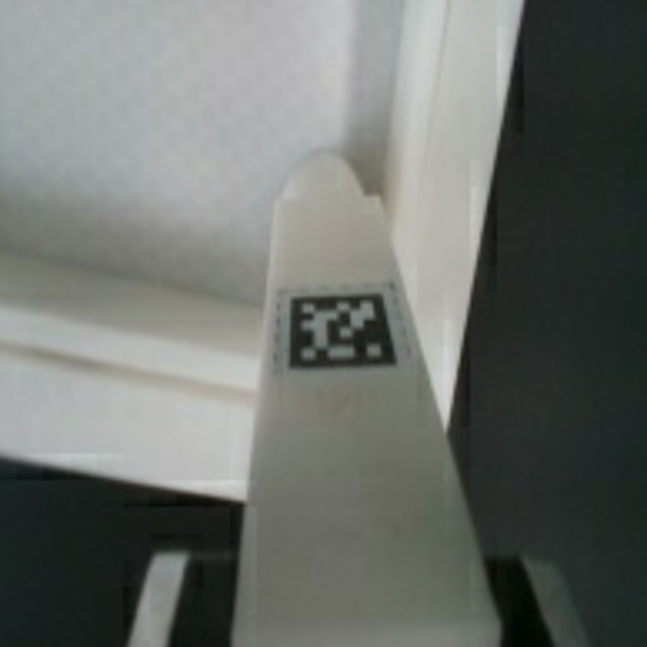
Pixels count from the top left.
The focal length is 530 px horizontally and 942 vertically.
Where in the image can you see a white tabletop?
(105, 115)

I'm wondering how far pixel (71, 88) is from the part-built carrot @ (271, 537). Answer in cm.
Not in the image.

